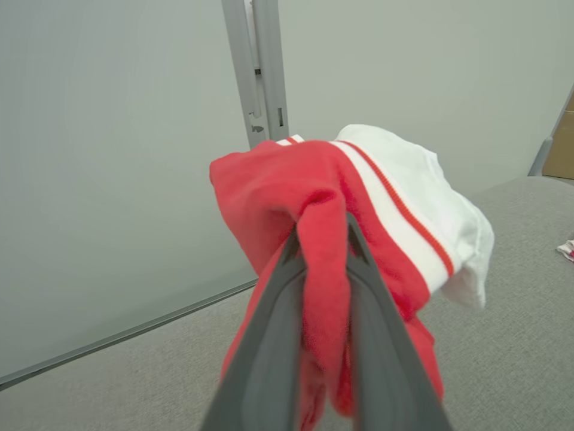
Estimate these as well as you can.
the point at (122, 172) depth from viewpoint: 49.7 cm
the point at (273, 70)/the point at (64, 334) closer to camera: the point at (273, 70)
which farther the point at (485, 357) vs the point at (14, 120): the point at (14, 120)
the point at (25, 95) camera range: 39.6 cm
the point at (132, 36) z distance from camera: 39.8 cm
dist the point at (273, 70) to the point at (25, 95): 34.5 cm
